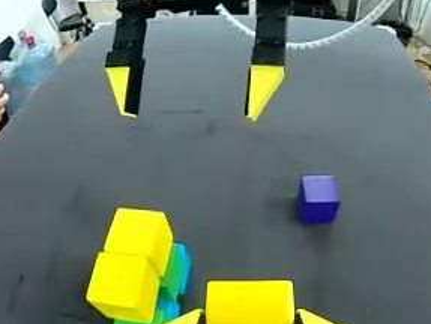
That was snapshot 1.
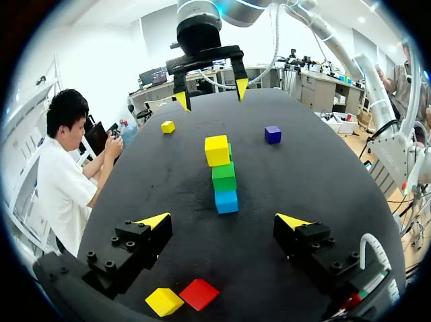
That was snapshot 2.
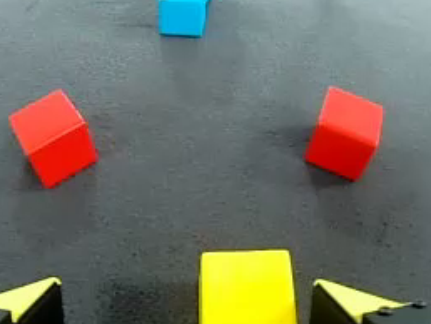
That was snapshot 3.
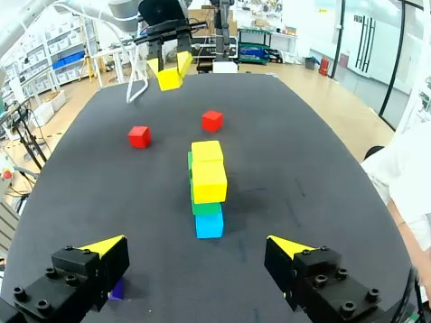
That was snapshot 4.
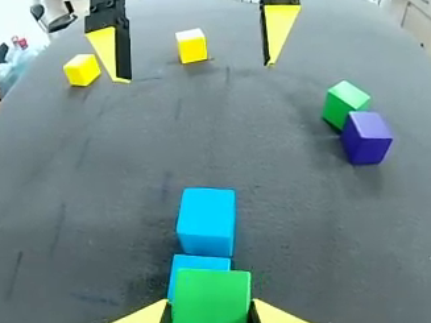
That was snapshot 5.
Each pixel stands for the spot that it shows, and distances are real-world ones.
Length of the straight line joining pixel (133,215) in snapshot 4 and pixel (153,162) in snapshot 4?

10.5 cm.

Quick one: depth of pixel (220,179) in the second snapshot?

18.5 cm.

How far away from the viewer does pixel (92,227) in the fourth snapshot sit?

21.2 cm.

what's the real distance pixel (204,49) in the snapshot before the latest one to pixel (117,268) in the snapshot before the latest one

374.8 cm.

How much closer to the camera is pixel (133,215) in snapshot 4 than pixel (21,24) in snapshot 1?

178.9 cm.

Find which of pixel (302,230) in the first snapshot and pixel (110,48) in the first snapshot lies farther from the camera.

Pixel (110,48) in the first snapshot.

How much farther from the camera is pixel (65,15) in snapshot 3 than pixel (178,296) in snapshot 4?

10.2 cm.

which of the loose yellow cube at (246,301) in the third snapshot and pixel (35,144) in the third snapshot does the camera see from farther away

Pixel (35,144) in the third snapshot.

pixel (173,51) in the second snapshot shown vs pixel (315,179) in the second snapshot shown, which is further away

Pixel (173,51) in the second snapshot shown.

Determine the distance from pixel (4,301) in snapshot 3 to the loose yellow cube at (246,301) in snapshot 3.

7.3 cm.

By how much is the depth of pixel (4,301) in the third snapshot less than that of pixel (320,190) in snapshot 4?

19.6 cm.

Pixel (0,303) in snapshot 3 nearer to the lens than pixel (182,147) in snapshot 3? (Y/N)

Y.

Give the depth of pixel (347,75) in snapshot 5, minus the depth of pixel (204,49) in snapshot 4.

-284.5 cm.

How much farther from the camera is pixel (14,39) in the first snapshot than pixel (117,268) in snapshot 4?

189.1 cm.

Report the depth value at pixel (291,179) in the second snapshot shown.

23.4 cm.

